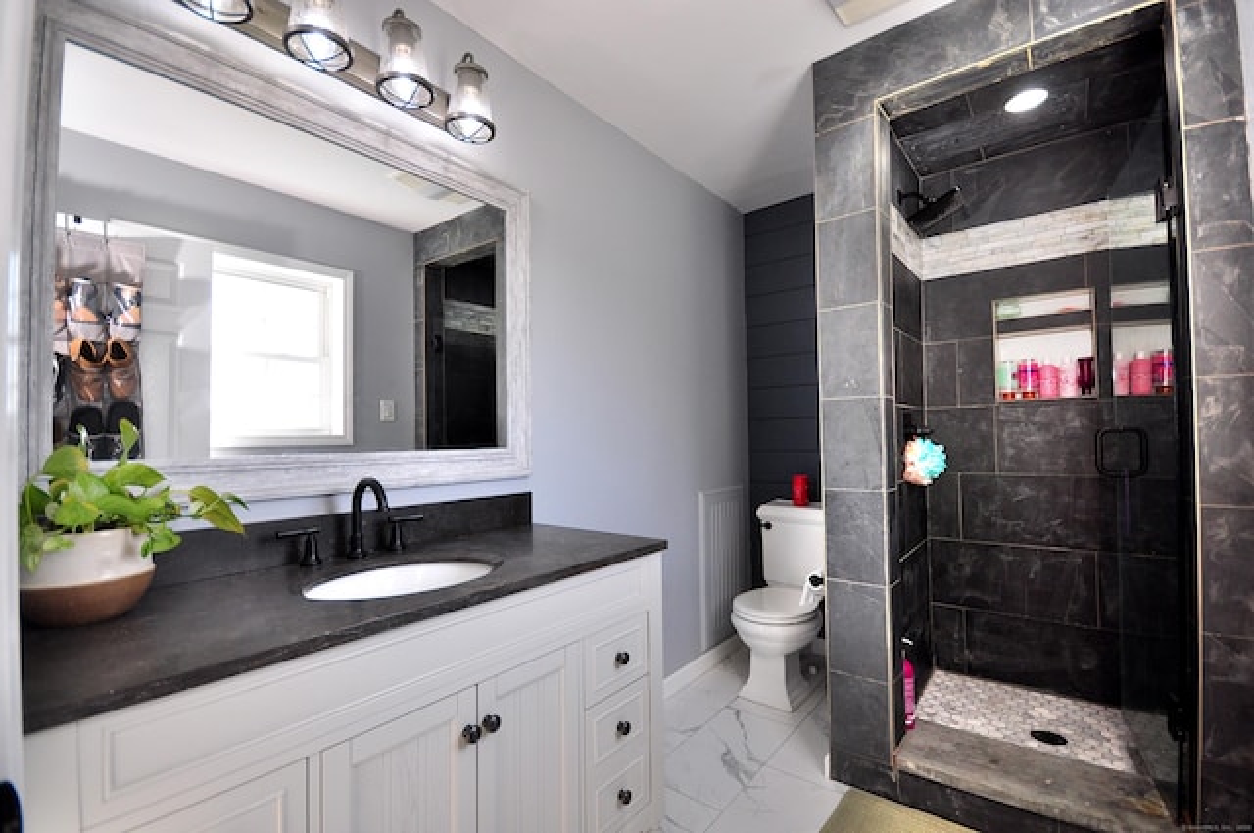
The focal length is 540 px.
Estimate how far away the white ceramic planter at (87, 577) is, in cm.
87.2
